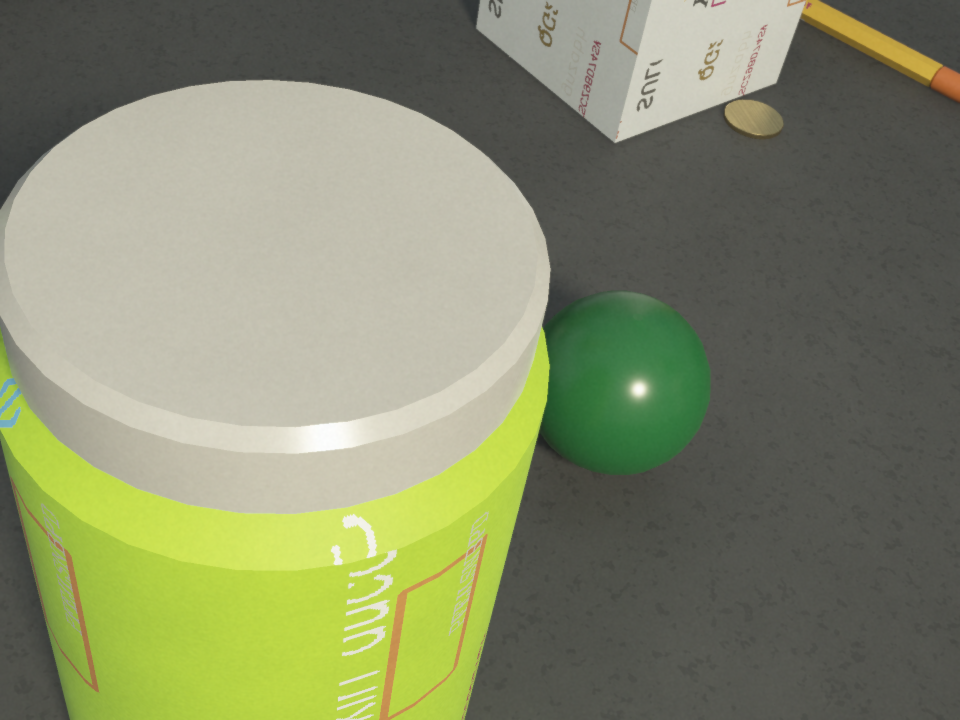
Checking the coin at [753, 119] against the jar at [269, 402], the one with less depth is the jar.
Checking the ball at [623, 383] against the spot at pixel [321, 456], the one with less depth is the spot at pixel [321, 456].
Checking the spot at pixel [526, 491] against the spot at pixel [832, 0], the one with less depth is the spot at pixel [526, 491].
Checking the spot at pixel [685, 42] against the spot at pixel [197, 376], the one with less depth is the spot at pixel [197, 376].
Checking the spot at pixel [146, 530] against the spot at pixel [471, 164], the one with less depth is the spot at pixel [146, 530].
